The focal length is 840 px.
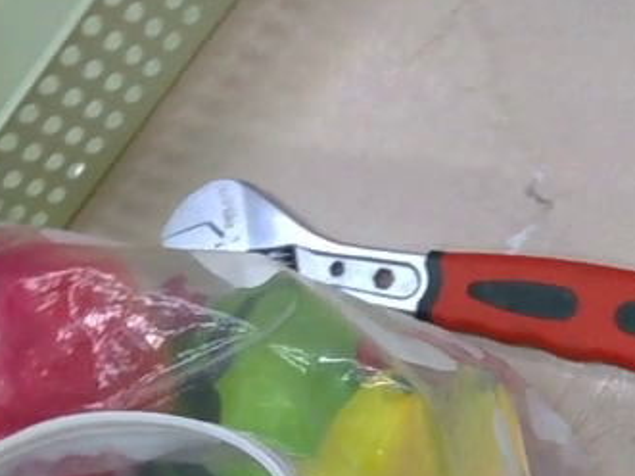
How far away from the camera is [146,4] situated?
357 mm

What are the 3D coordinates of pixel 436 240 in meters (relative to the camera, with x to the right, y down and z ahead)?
(0.049, 0.002, 0.343)

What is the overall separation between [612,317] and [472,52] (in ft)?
0.415

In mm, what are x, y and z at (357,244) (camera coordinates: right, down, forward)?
(17, 3, 356)

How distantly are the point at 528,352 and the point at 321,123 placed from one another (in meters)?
0.135

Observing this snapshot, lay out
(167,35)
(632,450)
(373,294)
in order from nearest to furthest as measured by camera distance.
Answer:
(632,450) < (373,294) < (167,35)

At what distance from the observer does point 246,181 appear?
1.253 feet

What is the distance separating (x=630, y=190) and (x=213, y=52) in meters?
0.201

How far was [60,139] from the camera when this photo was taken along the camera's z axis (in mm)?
368

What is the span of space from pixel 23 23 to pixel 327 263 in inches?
9.03

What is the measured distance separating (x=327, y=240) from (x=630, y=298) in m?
0.122

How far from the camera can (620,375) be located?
1.003 feet

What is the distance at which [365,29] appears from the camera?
1.231 feet

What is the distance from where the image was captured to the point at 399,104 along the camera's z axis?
0.361 meters

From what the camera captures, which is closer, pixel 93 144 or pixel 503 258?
pixel 503 258

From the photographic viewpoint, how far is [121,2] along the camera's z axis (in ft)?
1.129

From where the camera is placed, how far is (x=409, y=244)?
13.65 inches

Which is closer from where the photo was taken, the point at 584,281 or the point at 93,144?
the point at 584,281

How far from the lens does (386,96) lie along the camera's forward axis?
36.5cm

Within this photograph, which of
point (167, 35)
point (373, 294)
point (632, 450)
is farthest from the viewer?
point (167, 35)

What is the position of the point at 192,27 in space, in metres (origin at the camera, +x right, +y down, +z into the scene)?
(-0.057, -0.096, 0.388)

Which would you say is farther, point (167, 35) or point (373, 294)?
point (167, 35)

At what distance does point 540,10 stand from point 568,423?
0.545 feet
